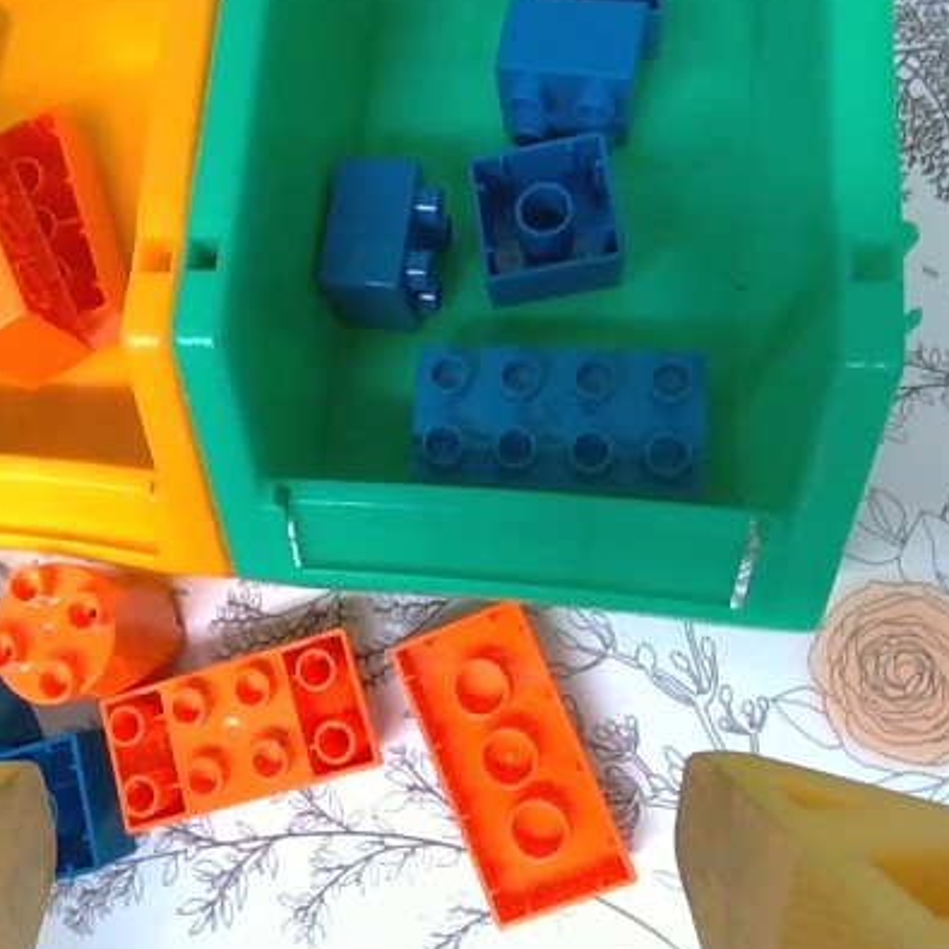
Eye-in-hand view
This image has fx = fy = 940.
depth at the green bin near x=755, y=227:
21 cm
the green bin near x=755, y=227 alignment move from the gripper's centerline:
right 9 cm, then up 3 cm
